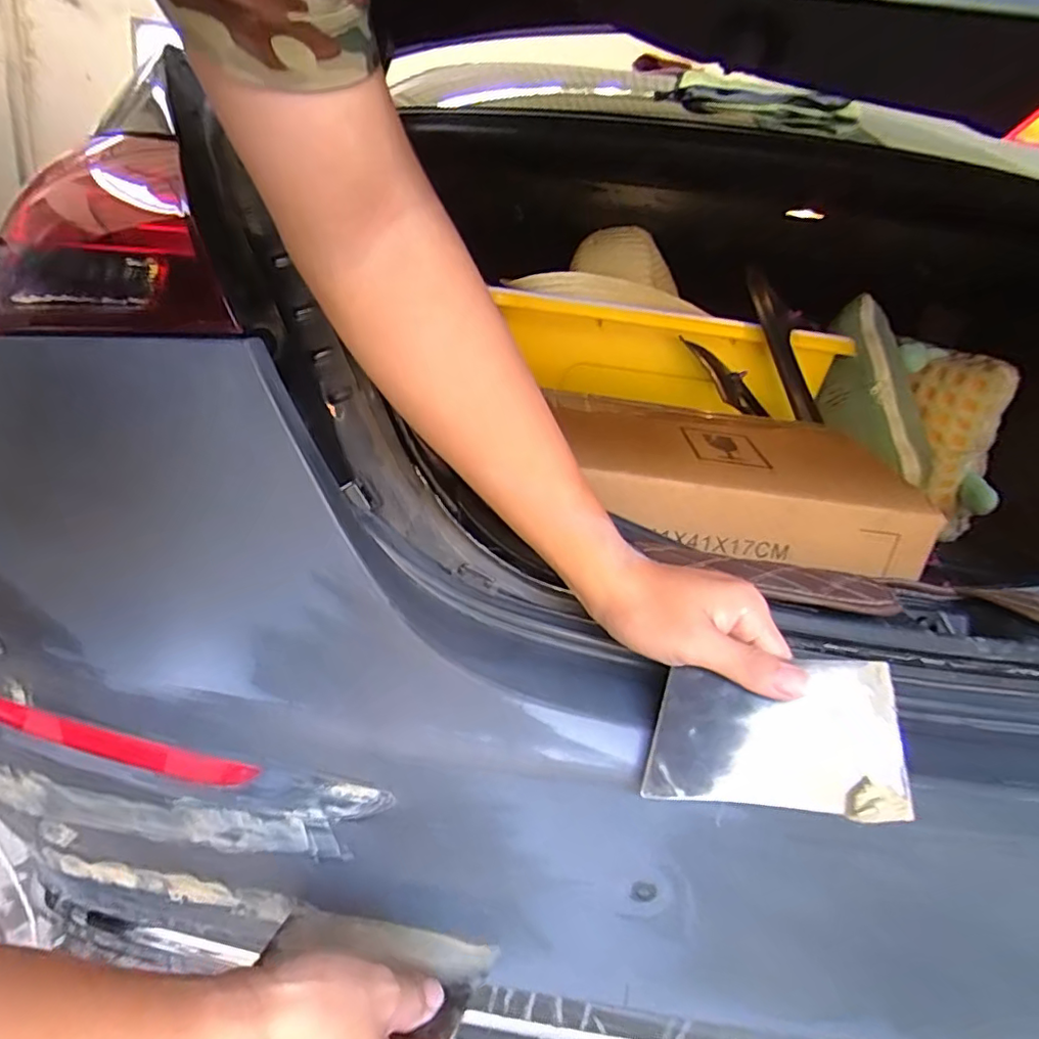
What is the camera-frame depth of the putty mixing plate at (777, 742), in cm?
30.4
